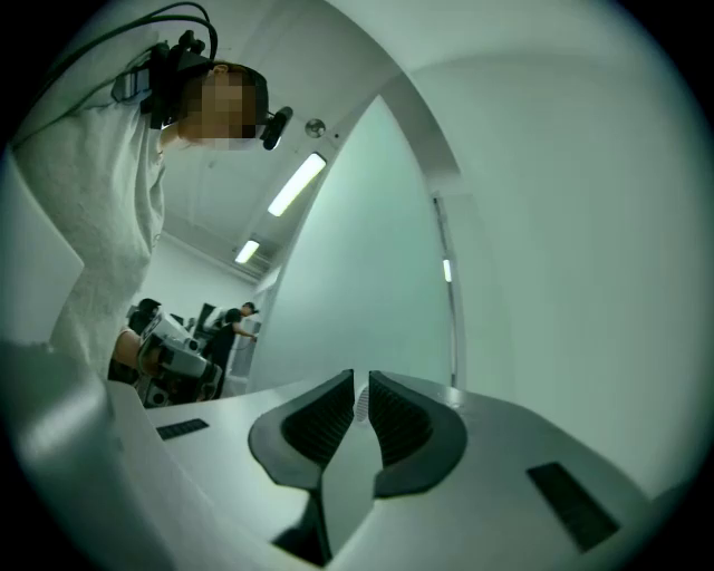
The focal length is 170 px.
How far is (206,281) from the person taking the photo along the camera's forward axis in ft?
12.538

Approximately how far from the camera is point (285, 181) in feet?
8.269

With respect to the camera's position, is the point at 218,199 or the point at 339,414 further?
the point at 218,199

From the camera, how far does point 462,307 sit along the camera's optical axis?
751mm

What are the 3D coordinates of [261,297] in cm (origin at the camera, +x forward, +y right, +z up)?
(376.2, -240.0, -25.4)

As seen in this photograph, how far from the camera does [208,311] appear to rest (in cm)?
358.9

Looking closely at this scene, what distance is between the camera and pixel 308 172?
1578 mm

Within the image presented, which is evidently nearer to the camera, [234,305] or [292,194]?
[292,194]

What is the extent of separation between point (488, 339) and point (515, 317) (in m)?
0.152

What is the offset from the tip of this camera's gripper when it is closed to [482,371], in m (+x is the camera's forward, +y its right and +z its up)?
(0.462, 0.520, -0.304)

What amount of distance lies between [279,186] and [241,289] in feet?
11.449

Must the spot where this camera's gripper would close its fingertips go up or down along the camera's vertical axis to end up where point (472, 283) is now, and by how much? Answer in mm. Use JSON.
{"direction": "up", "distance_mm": 68}

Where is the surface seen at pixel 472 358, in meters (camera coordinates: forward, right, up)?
(0.622, 0.491, -0.314)

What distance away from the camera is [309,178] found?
165.6 centimetres

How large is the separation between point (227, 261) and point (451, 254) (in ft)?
18.623

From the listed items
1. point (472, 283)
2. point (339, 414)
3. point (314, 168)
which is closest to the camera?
point (339, 414)

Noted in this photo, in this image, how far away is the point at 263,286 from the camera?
4071mm

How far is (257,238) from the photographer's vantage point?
13.209 ft

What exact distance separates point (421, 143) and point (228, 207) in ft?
12.852

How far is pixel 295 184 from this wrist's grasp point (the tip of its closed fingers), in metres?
2.183

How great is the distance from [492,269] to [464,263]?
0.153 metres

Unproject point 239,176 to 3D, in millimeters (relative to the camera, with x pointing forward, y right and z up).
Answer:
(2361, -2206, 2018)

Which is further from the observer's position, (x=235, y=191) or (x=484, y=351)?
(x=235, y=191)

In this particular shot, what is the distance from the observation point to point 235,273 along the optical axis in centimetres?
442.3

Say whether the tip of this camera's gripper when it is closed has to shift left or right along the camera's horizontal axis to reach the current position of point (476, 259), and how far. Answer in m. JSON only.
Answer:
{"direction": "right", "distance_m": 0.629}

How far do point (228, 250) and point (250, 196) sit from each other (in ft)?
7.399

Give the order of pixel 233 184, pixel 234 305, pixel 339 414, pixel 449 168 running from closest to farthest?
pixel 339 414, pixel 449 168, pixel 233 184, pixel 234 305
